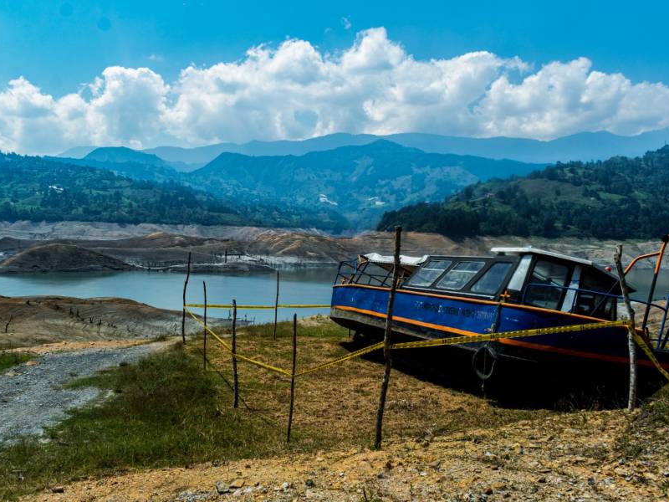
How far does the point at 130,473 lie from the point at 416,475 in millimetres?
4141

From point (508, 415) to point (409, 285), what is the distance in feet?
15.7

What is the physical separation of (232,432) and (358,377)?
500 cm

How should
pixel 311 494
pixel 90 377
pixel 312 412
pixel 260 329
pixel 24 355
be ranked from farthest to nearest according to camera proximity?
1. pixel 260 329
2. pixel 24 355
3. pixel 90 377
4. pixel 312 412
5. pixel 311 494

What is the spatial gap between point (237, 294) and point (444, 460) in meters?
58.1

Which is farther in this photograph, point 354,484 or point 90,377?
point 90,377

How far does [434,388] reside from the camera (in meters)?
12.4

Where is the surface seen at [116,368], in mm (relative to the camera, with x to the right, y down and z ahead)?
(-6679, 3610, 15057)

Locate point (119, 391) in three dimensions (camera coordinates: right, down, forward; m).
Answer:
(-5.34, 3.48, 12.17)

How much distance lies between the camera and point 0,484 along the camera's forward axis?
684 cm

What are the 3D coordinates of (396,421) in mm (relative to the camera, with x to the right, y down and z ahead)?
(1201, 3294, 9667)

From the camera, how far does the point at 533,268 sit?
37.3ft

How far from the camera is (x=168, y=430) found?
9.27m

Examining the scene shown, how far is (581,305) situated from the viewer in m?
11.6

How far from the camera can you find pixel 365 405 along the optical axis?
10.9 meters

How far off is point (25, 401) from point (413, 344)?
9.09 metres

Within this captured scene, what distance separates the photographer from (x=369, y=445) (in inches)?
300

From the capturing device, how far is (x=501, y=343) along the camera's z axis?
10.3 metres

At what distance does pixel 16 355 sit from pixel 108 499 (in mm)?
14146

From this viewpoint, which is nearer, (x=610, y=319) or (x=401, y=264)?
(x=610, y=319)

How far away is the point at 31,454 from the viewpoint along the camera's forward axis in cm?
804

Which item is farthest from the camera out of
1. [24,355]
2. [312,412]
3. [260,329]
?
[260,329]
